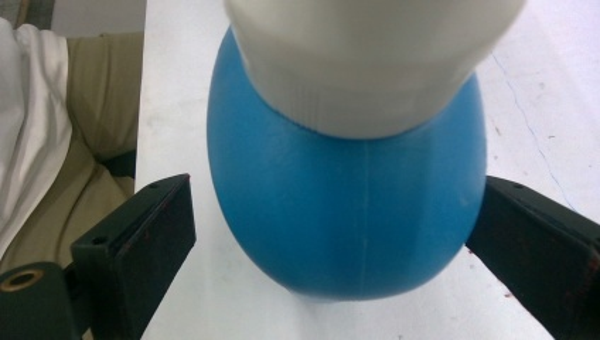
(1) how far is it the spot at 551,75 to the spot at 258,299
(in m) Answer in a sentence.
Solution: The 3D distance between the spot at 551,75 and the spot at 258,299 comes to 0.289 m.
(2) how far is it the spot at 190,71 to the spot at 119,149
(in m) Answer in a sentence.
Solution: The 3D distance between the spot at 190,71 and the spot at 119,149 comes to 0.223 m.
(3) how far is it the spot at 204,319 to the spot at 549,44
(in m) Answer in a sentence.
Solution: The 3D distance between the spot at 204,319 and the spot at 549,44 comes to 0.349 m.
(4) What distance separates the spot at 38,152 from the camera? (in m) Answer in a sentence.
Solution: The spot at 38,152 lies at roughly 0.318 m from the camera.
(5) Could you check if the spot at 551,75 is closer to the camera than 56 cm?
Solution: Yep
